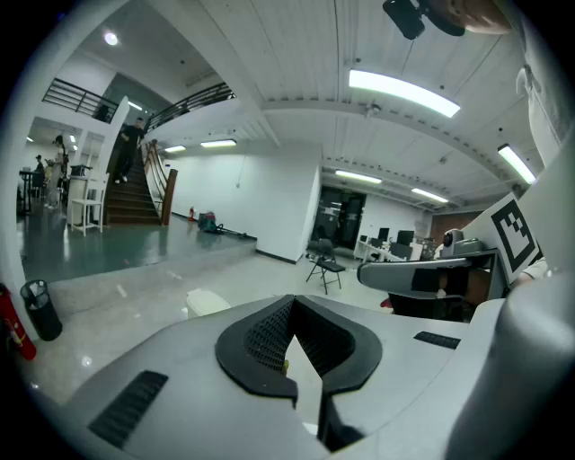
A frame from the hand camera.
the depth at the spot at (346,156)?
(1) 6.29 m (2) 25.89 m (3) 12.76 m (4) 3.10 m
4
I'd like the distance from the camera to the spot at (302,149).
(1) 1.76 m (2) 2.96 m (3) 1.04 m
2
between the spot at (260,106) and the spot at (311,244) which is further from camera
(1) the spot at (311,244) (2) the spot at (260,106)
1
Please tell me the depth of the spot at (245,280) as seen from the camera.
(1) 7.71 m (2) 1.81 m (3) 3.73 m (4) 0.88 m
2
Depth check: which is nearer the camera, the spot at (338,230) or the spot at (276,113)?
(1) the spot at (338,230) (2) the spot at (276,113)
2
